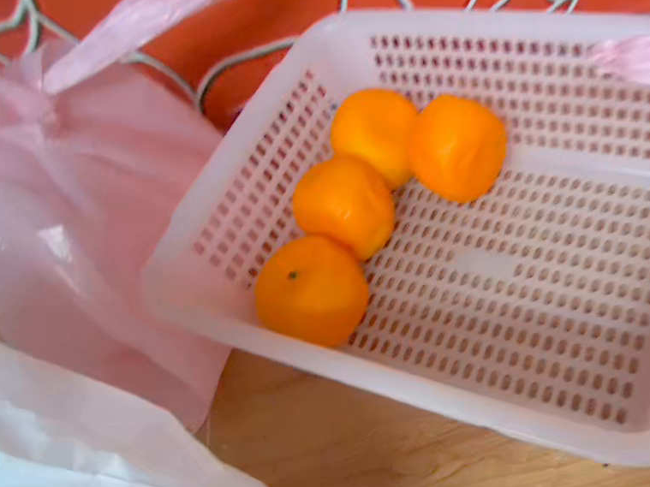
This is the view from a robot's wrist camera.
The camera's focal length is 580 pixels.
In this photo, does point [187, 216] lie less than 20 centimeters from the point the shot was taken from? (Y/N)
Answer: N
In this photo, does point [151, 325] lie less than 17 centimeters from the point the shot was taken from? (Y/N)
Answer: N
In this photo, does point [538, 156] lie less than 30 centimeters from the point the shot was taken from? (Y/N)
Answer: N
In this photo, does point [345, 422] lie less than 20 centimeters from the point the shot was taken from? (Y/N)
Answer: N
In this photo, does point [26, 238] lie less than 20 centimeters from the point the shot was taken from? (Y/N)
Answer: N
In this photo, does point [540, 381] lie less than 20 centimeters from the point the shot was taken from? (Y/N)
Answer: N
